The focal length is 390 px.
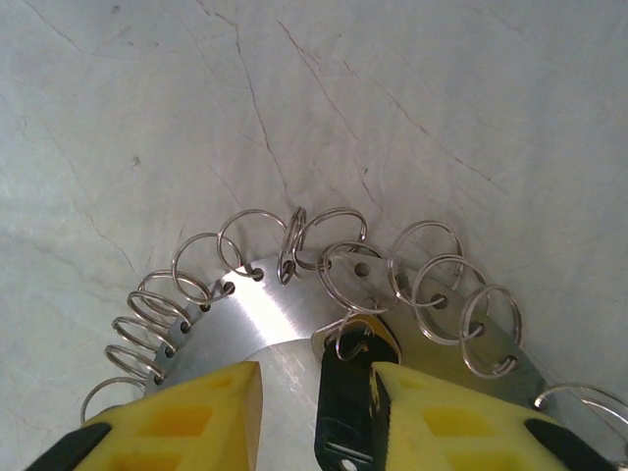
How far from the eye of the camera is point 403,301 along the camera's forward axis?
11.0cm

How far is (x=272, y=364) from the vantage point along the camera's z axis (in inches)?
4.94

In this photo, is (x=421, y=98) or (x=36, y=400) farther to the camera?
(x=36, y=400)

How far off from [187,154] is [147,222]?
30mm

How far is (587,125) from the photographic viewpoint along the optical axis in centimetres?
9.7

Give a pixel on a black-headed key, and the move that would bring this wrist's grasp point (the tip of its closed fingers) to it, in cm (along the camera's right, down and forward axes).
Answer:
(343, 407), offset (0.8, 1.4, 1.6)

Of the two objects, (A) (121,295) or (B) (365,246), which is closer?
(B) (365,246)

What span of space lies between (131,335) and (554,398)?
139 mm

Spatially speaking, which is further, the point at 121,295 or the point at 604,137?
the point at 121,295

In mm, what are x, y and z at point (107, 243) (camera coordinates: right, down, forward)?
(-78, 3, 149)

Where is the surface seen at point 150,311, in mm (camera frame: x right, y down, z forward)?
(-59, 28, 142)

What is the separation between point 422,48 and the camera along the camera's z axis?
11.1 cm

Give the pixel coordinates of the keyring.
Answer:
[259,314]

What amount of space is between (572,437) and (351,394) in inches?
2.32

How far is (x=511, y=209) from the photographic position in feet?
0.337

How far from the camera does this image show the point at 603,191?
96mm

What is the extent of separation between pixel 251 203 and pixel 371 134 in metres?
0.044

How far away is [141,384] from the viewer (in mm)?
143

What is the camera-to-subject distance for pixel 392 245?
0.372 feet
